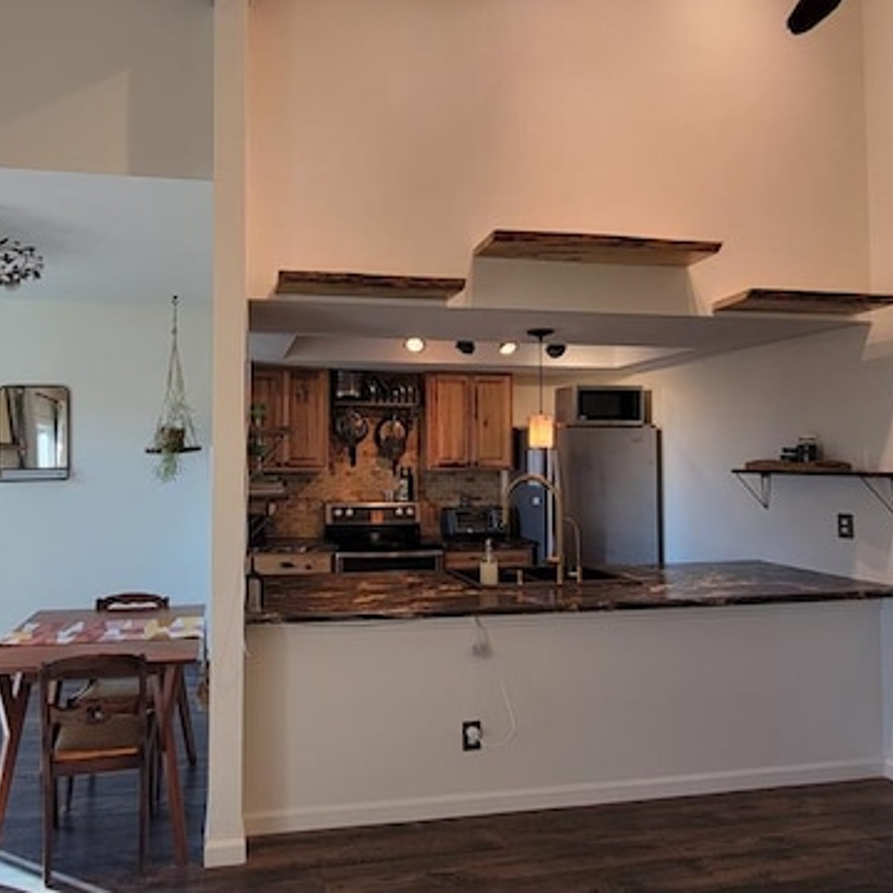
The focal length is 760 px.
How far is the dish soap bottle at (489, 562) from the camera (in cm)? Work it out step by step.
Edge pixels: (488, 538), (489, 587)
True size ≈ 22.8 cm
Apparent size = √((489 − 488)² + (587 − 538)²) = 49 px
Distance from the camera = focal length × true size ÷ apparent size = 760 × 22.8 ÷ 49 = 353.6 cm
